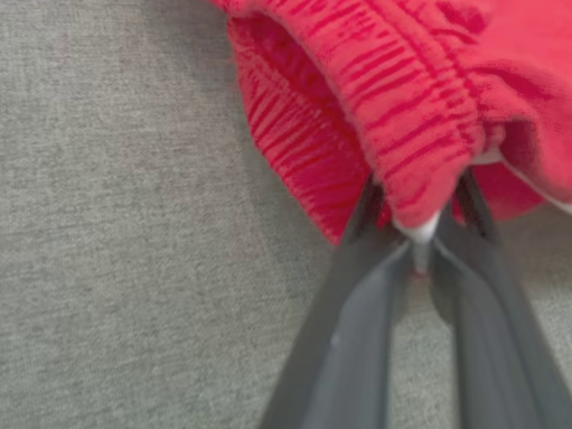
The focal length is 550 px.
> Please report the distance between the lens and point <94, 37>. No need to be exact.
Around 0.17 m.
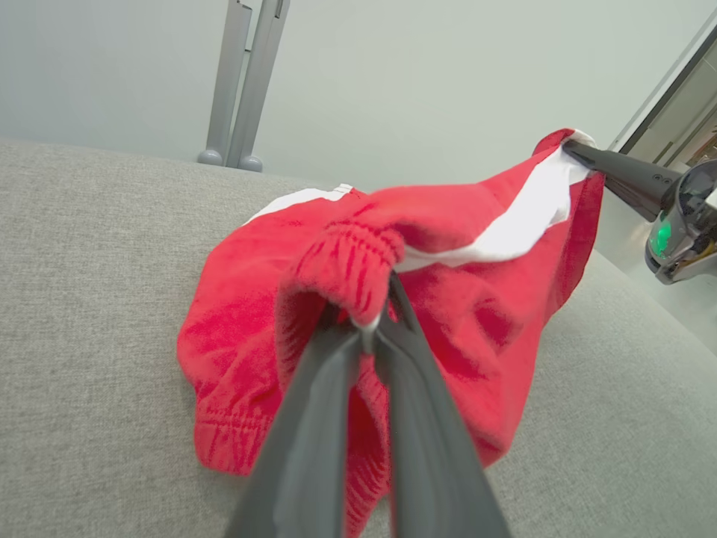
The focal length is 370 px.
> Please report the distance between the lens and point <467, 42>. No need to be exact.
Around 0.64 m.
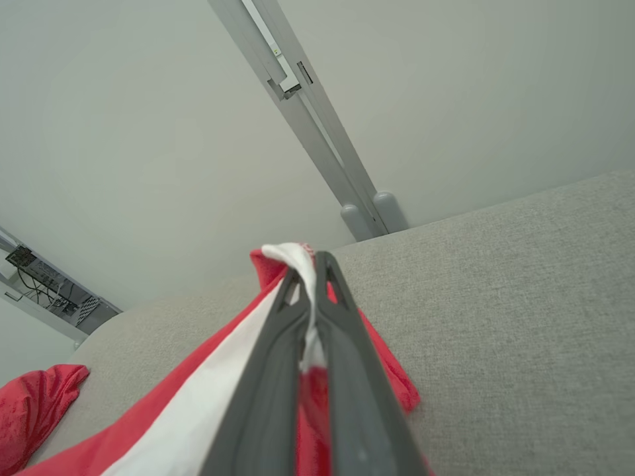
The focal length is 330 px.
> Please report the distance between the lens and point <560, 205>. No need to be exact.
Around 0.26 m.
